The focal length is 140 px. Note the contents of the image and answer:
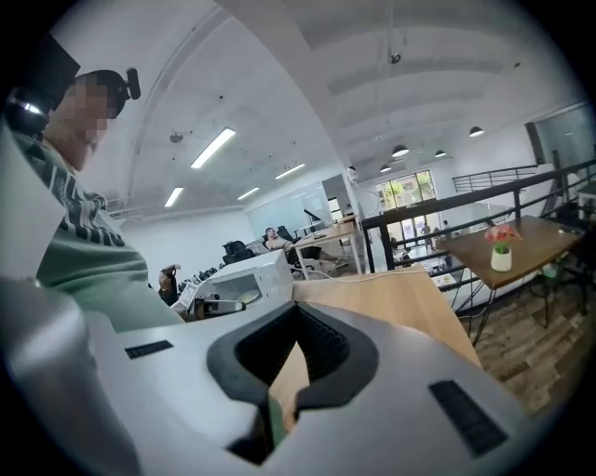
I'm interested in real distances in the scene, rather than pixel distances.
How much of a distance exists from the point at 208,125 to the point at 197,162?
3.095 ft

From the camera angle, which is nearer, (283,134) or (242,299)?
(242,299)

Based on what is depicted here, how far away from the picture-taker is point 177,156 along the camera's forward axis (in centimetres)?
257.2

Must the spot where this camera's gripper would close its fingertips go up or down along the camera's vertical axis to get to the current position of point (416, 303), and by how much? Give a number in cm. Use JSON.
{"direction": "down", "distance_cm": 20.0}

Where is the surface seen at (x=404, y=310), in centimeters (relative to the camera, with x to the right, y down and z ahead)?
(38.8, 27.0, 40.8)

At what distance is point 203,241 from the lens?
4.92 meters

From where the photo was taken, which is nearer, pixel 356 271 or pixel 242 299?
pixel 242 299

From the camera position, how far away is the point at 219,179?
186.22 inches

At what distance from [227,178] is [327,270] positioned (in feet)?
16.11

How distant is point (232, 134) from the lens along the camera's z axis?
1.83 m

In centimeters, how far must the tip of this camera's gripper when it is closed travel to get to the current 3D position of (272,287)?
61.0

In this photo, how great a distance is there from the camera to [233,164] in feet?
13.68

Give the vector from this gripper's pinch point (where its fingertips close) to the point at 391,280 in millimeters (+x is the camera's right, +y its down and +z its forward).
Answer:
(468, 165, 501)

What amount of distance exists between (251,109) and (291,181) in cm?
372.2

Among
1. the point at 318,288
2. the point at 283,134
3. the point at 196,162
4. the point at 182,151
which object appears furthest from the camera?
the point at 283,134

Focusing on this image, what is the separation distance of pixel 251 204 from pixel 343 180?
174.39 inches

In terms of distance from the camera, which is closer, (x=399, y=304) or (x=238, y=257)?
(x=399, y=304)

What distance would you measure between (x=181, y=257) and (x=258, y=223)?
3719 millimetres

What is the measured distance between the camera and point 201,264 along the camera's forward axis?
4.65m

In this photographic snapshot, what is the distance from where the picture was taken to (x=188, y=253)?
4.35 meters

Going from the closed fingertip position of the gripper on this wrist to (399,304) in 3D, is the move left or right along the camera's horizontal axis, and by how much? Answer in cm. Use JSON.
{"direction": "right", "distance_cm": 39.6}

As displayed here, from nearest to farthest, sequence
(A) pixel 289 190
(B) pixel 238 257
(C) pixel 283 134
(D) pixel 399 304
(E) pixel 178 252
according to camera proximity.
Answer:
(D) pixel 399 304
(B) pixel 238 257
(C) pixel 283 134
(E) pixel 178 252
(A) pixel 289 190

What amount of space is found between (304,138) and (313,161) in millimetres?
1338

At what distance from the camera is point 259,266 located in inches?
26.81

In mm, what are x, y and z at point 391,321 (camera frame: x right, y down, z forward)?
(322, 294, 392)

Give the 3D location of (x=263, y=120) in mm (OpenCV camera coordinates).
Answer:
(-848, -2786, 2756)

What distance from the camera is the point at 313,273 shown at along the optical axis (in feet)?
9.45
